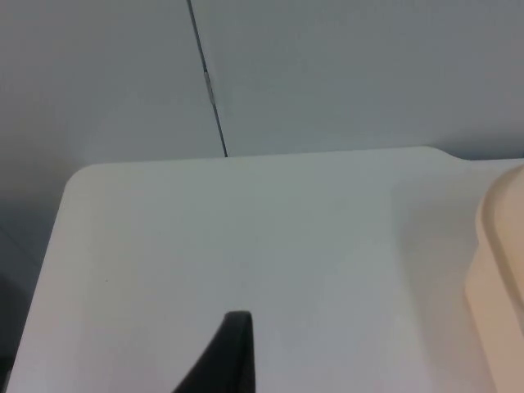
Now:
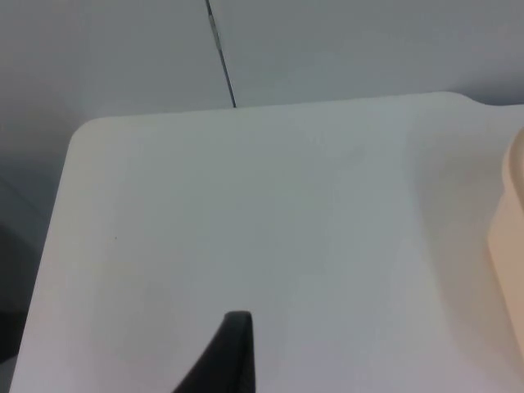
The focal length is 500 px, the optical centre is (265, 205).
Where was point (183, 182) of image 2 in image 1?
[175, 228]
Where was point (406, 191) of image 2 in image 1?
[389, 240]
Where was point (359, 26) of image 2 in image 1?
[343, 86]
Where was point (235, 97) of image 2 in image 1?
[227, 147]
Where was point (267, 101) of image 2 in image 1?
[257, 152]
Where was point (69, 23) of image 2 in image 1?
[72, 76]
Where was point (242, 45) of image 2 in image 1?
[235, 100]
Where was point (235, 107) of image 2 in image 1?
[227, 156]
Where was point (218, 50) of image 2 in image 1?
[212, 104]
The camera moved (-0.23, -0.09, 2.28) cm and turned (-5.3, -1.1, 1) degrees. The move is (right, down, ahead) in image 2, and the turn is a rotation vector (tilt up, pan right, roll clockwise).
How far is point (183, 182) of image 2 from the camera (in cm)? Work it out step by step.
Same point in image 1: (175, 228)
Lens distortion: small
Without the rotation = (175, 228) rotated by (5.3, 1.1, -1) degrees = (185, 183)
Parallax in x = 185 − 183 = 2 px, too small to triangulate
Estimated depth ≈ 60.7 cm
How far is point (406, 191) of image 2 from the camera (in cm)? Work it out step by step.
Same point in image 1: (389, 240)
Lens distortion: small
Without the rotation = (389, 240) rotated by (5.3, 1.1, -1) degrees = (399, 191)
Parallax in x = 399 − 406 = -7 px, too small to triangulate
Estimated depth ≈ 56.7 cm
